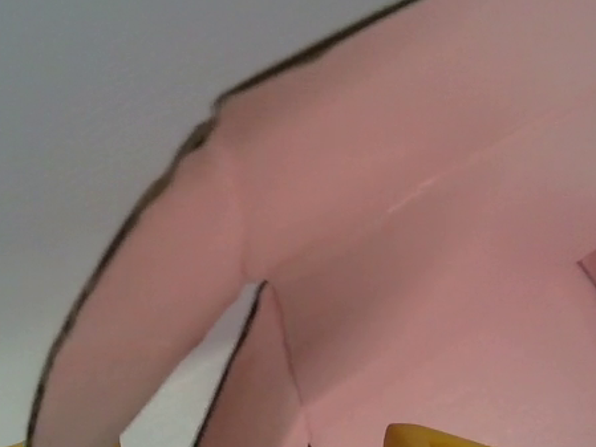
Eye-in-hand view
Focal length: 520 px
What's the distance from my viewpoint to the surface at (175, 446), in centimeters? Answer in a sentence.
I'd estimate 18.4 centimeters.
Any idea how far the surface at (44, 151) is from the surface at (118, 218), in centimeters? Tell me briefly.
About 3.6 centimeters apart.
How far off is the surface at (44, 151) from whoever took this picture, in centimeters? Answer in a sentence.
It's 18.4 centimeters away.
Report the depth value at the surface at (52, 307). In centimeters, please. Answer in a sentence.
It's about 17.8 centimeters away.
